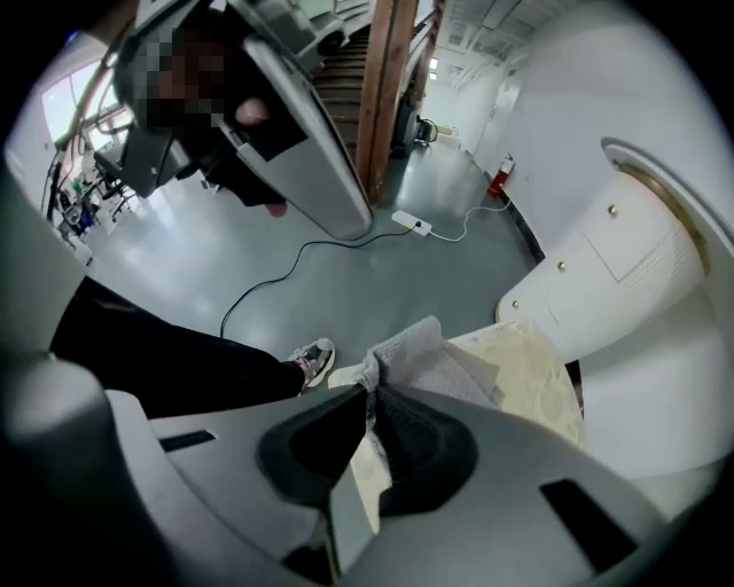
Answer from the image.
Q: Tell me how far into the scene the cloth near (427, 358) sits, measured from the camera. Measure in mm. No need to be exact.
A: 125
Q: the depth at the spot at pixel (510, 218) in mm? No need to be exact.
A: 1296
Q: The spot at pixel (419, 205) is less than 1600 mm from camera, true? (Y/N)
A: Y
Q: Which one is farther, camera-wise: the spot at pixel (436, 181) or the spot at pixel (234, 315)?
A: spot at pixel (436, 181)
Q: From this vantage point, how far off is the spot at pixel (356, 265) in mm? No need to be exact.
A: 739
